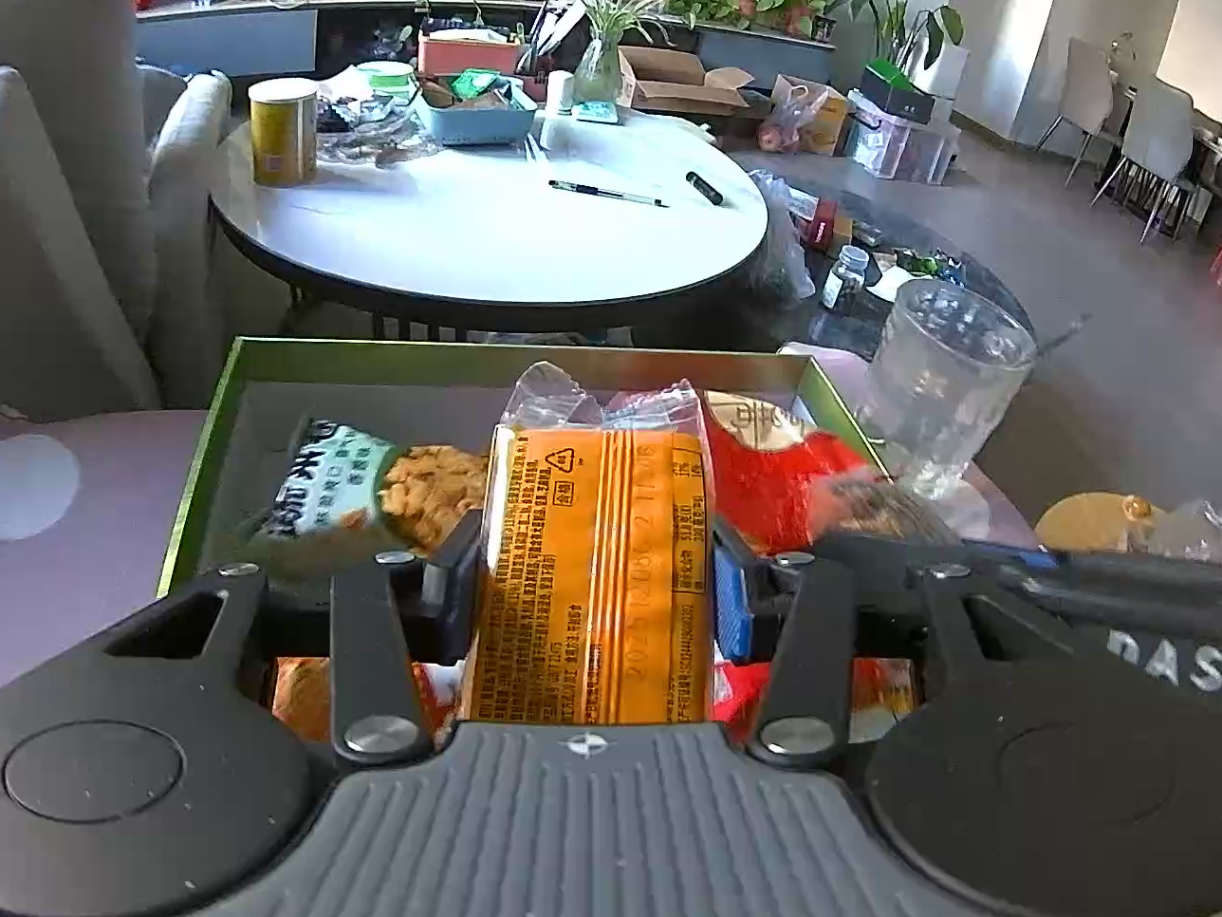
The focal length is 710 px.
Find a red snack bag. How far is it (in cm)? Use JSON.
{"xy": [768, 456], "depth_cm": 26.5}
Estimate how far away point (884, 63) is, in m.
2.581
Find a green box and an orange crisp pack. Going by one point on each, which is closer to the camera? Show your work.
Green box: pixel (399, 391), depth: about 31.1 cm
Orange crisp pack: pixel (595, 585), depth: about 11.6 cm
Comparison: 11.6 < 31.1
Closer: orange crisp pack
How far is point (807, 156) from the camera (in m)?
2.546
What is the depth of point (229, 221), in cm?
70.1
